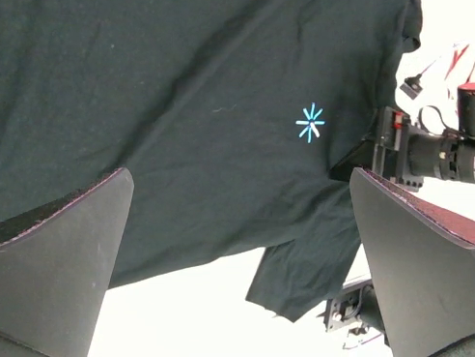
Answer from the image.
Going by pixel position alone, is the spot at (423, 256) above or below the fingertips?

Below

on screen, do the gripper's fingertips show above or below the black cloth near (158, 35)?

Below

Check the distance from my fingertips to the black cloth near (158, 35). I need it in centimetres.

About 25.0 centimeters

